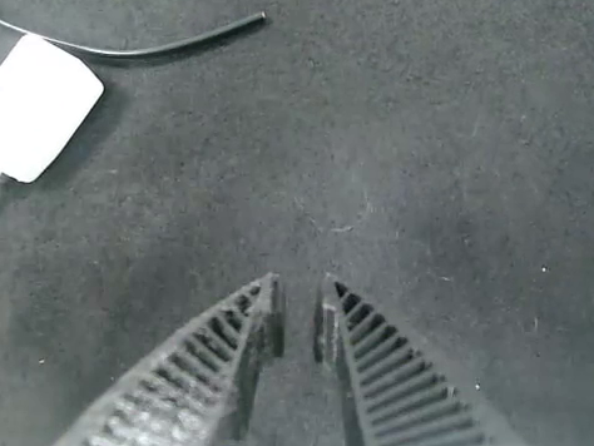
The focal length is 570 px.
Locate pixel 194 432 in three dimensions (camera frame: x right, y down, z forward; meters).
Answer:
(-0.015, 0.032, 0.088)

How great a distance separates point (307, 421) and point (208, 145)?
0.104 m

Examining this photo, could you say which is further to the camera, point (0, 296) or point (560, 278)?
point (0, 296)

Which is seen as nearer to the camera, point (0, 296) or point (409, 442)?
point (409, 442)

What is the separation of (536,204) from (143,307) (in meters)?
0.141

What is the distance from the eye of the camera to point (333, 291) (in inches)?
5.09

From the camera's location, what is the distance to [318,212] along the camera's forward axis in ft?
0.661

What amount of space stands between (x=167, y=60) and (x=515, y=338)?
162mm

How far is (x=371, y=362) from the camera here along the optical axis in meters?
0.104

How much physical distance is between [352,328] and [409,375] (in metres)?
0.018

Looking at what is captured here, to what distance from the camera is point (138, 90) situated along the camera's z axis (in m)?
0.223

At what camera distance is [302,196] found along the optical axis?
20.4 cm

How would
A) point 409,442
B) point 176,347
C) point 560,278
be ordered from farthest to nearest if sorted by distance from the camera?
1. point 560,278
2. point 176,347
3. point 409,442

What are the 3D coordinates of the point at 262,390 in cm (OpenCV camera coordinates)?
(-1.2, 5.7, 19.4)

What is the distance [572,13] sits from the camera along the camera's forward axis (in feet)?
0.651

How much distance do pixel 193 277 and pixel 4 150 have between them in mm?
81

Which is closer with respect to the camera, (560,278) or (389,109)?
(560,278)

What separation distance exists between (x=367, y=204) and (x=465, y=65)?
0.061 m

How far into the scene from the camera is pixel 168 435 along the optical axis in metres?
0.087

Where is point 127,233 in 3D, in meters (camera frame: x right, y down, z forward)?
(-0.062, 0.004, 0.213)

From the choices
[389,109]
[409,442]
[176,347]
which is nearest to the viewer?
[409,442]

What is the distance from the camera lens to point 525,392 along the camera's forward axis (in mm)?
179

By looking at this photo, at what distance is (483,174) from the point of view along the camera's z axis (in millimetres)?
194
